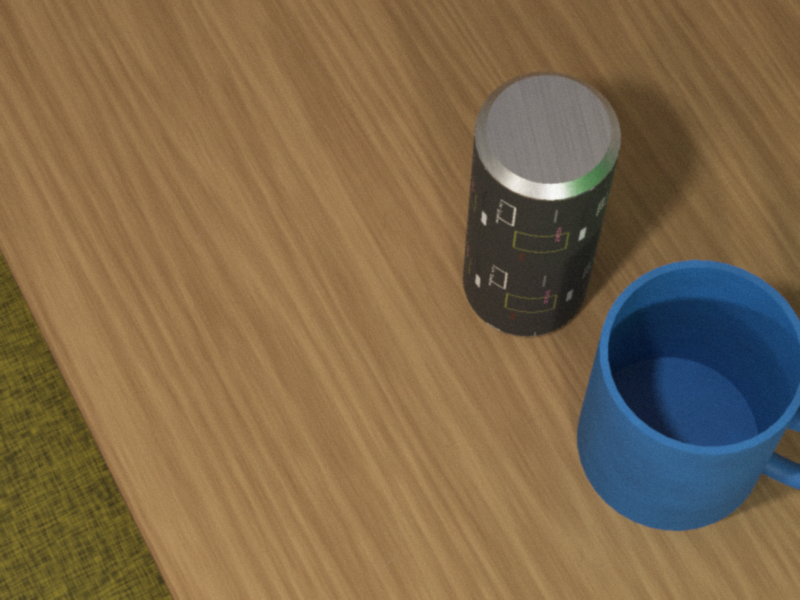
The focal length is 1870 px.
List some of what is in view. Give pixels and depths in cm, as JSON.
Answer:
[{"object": "can", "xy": [537, 200], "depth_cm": 67.0}]

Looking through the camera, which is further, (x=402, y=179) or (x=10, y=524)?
(x=10, y=524)

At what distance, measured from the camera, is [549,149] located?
673mm

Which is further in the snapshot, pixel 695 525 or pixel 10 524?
pixel 10 524

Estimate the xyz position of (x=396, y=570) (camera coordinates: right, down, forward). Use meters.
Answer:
(-0.001, 0.108, 0.747)

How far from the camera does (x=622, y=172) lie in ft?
2.69

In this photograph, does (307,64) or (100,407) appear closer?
(100,407)

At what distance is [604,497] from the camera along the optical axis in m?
0.76

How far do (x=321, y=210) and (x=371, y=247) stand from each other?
0.03 m

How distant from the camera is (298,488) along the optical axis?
761mm

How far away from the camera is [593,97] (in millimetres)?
681

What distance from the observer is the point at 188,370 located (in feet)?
2.56

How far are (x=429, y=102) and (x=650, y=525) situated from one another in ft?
0.70

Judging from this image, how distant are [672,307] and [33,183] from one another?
284 mm

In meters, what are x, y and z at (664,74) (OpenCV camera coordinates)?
(0.119, -0.101, 0.841)

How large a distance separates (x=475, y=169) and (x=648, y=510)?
15.6 cm

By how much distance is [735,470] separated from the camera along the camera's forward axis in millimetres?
692

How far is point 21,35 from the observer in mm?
848
